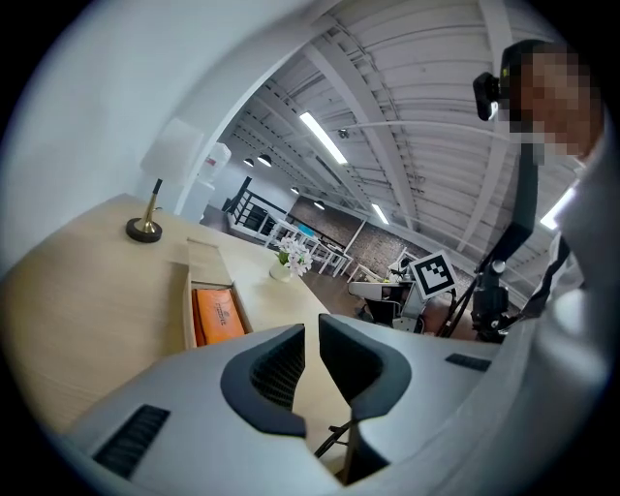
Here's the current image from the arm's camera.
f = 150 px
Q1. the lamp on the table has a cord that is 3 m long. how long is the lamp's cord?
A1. the lamp's cord is 3 m long.

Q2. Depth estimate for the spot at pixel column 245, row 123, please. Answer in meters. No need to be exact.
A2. 3.3

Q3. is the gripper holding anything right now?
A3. no, its jaws are open with nothing between them.

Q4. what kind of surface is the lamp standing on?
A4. a light wood-look tabletop

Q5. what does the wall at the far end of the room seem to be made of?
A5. brick

